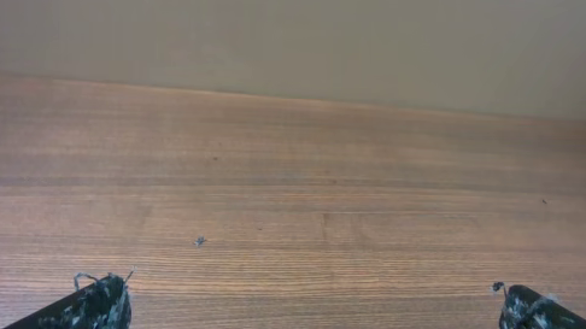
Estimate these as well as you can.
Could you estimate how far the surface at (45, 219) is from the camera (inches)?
The depth is 13.7 in.

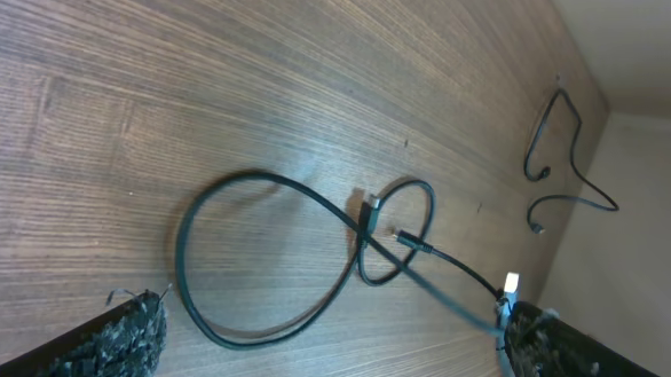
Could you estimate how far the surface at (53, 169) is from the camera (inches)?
The depth is 7.4 in.

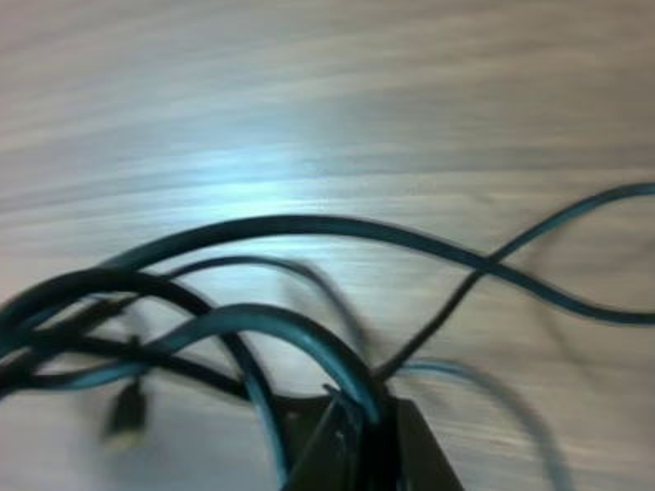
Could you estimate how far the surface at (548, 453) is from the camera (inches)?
The depth is 10.6 in.

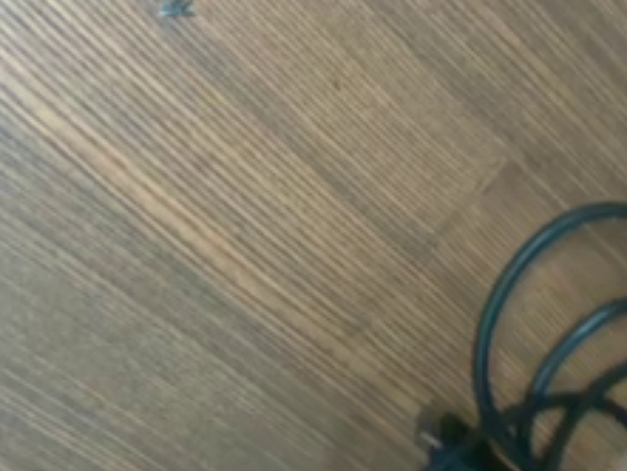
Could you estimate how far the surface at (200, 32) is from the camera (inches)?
The depth is 11.7 in.

